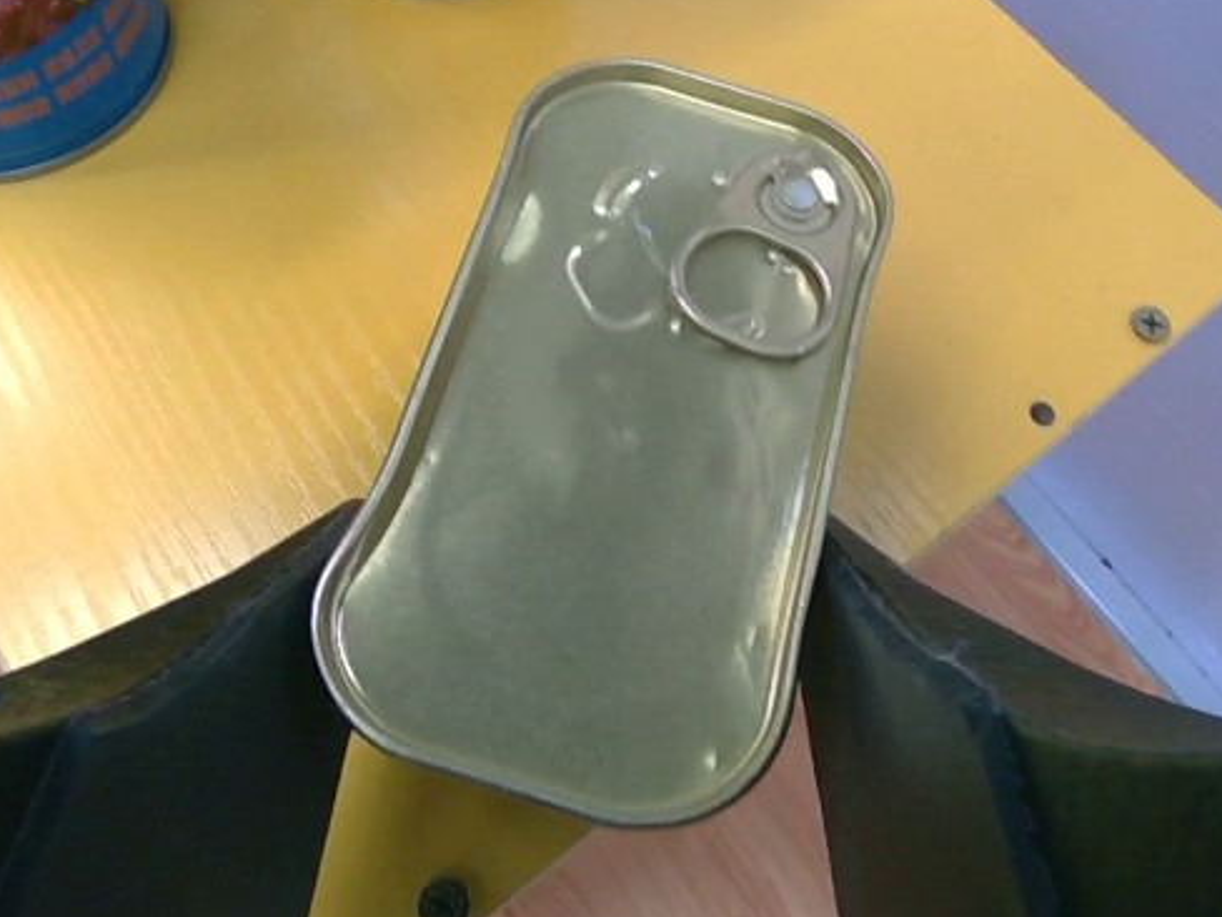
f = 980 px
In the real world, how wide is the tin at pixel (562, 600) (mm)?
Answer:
53
